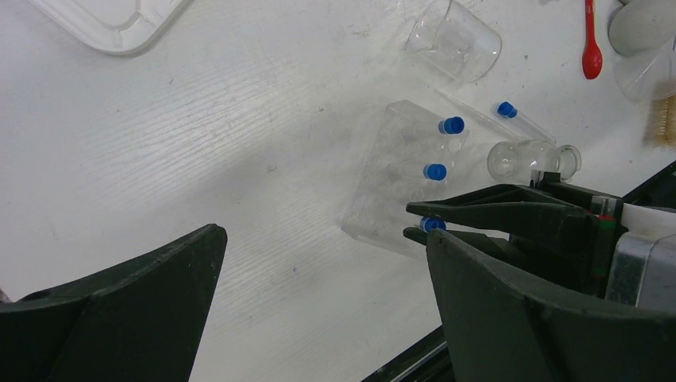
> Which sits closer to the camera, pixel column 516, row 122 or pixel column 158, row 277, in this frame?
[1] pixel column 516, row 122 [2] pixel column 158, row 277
[2] pixel column 158, row 277
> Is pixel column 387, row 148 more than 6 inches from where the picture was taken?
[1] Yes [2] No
[1] Yes
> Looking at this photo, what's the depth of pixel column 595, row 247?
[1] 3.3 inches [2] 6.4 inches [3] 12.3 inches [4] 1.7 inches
[2] 6.4 inches
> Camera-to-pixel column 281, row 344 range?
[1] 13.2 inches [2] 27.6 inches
[1] 13.2 inches
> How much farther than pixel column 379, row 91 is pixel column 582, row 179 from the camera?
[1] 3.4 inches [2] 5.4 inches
[1] 3.4 inches
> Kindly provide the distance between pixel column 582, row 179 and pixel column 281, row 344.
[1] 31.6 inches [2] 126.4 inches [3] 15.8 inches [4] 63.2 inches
[3] 15.8 inches
